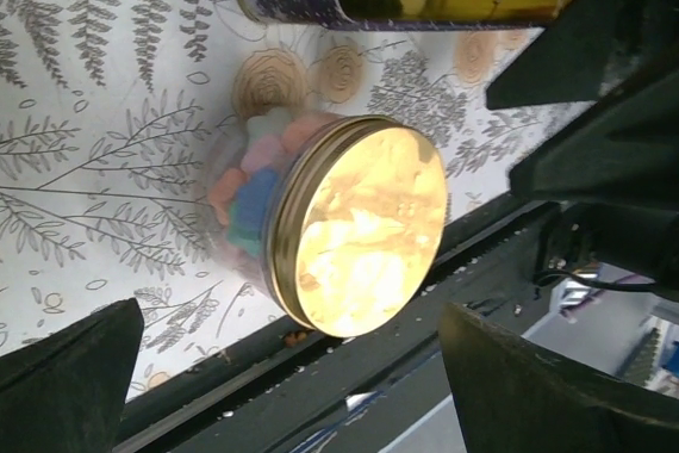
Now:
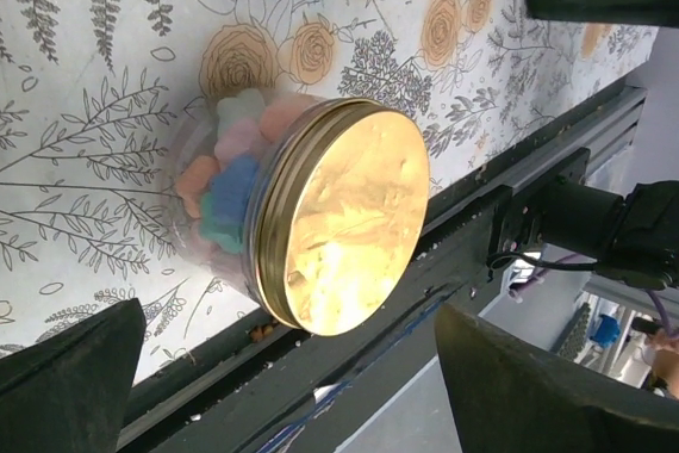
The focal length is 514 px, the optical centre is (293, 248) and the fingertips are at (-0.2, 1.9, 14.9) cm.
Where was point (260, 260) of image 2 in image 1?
[275, 263]
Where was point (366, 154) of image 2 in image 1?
[377, 166]
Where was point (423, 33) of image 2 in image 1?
[456, 52]
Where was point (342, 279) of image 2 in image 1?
[356, 284]
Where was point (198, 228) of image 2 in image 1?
[227, 234]
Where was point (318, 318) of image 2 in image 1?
[331, 320]
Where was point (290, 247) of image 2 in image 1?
[300, 251]
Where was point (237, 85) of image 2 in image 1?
[268, 104]
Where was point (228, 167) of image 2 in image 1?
[252, 178]
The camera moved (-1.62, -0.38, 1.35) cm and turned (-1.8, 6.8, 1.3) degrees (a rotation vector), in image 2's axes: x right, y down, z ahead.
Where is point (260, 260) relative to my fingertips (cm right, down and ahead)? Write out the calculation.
Same point in image 1: (275, 263)
Lens distortion: small
With the camera's turn undone = (275, 263) rotated by (1.8, -6.8, -1.3) degrees = (214, 248)
Shift in x = 214 - 260 = -46 px
Pixels from centre = 214 - 293 = -79 px
Depth = (focal length × move right - pixels from centre × move ahead) / shift = (514 × (-1.62) - (-79) × 1.35) / (-46) = (-832.68 - (-106.65)) / (-46) = -726.03 / (-46) = 15.8 cm
Right of the camera = (x - centre x) × depth / focal length = (260 - 293) × 15.8 / 514 = -1.0 cm
Down from the camera = (y - centre y) × depth / focal length = (260 - 248) × 15.8 / 514 = 0.4 cm
From the fingertips = (right, down, depth) - fingertips = (-1.0, 0.4, 15.8) - (-0.2, 1.9, 14.9) = (-0.8, -1.5, 0.9) cm
Between the fingers? no
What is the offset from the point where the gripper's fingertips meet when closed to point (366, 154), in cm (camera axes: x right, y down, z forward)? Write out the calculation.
Same point in image 1: (377, 166)
Lens distortion: small
With the camera's turn undone = (377, 166) rotated by (1.8, -6.8, -1.3) degrees = (314, 149)
Shift in x = 314 - 366 = -52 px
Pixels from centre = 314 - 293 = 21 px
Depth = (focal length × move right - pixels from centre × move ahead) / shift = (514 × (-1.62) - 21 × 1.35) / (-52) = (-832.68 - 28.35) / (-52) = -861.03 / (-52) = 16.6 cm
Right of the camera = (x - centre x) × depth / focal length = (366 - 293) × 16.6 / 514 = 2.4 cm
Down from the camera = (y - centre y) × depth / focal length = (154 - 248) × 16.6 / 514 = -3.0 cm
From the fingertips = (right, down, depth) - fingertips = (2.4, -3.0, 16.6) - (-0.2, 1.9, 14.9) = (2.6, -4.9, 1.7) cm
Between the fingers? no
